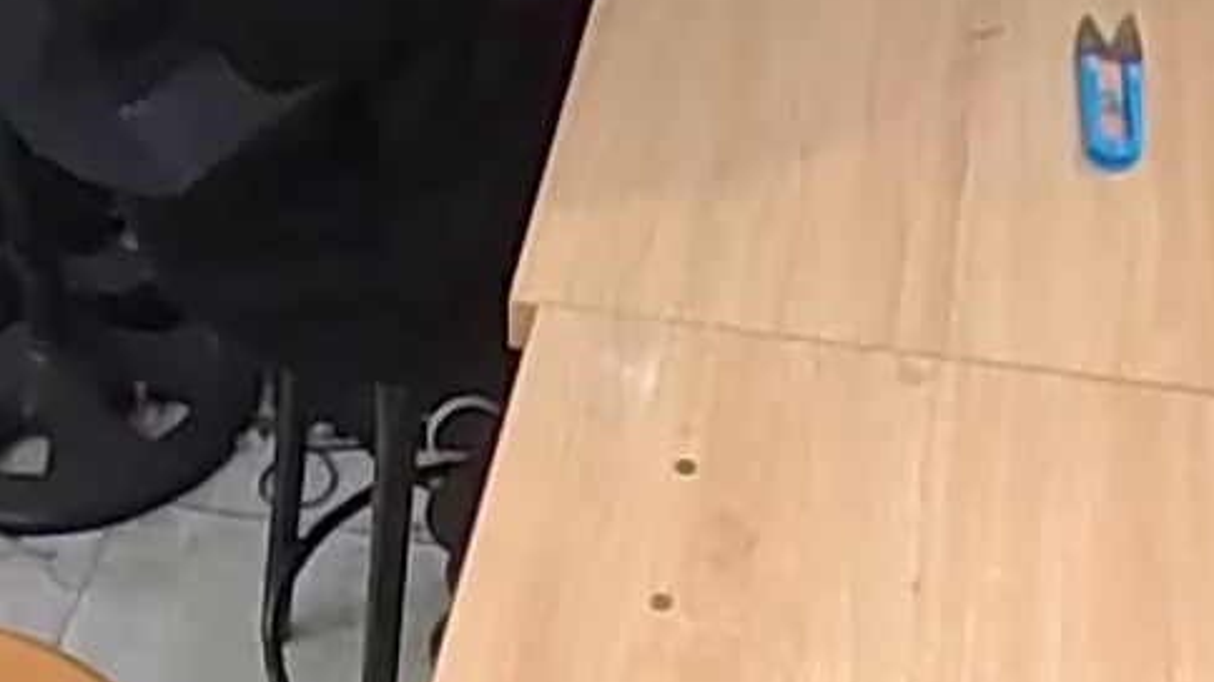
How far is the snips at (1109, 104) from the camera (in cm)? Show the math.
Opposite edges: (1094, 19), (1098, 171)
Physical size ≈ 7.1 cm
Size in the image = √((1098 − 1094)² + (171 − 19)²) = 152 px
Focal length ≈ 1850 px
Distance from the camera = focal length × physical size / size in the image = 1850 × 7.1 / 152 = 86.4 cm
